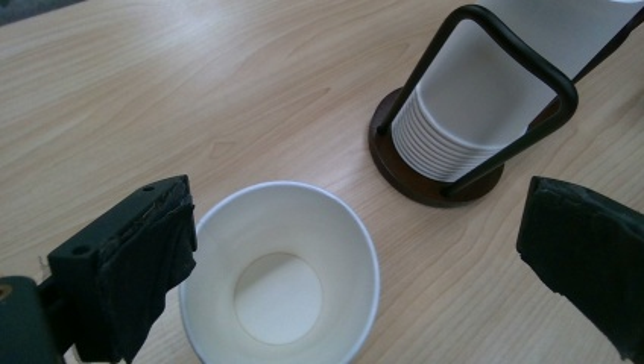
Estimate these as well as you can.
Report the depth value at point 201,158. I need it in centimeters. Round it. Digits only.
24

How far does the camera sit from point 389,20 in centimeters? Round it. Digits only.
32

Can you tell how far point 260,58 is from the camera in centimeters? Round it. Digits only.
28

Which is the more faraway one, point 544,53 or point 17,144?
point 17,144

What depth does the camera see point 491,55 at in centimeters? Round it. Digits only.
15

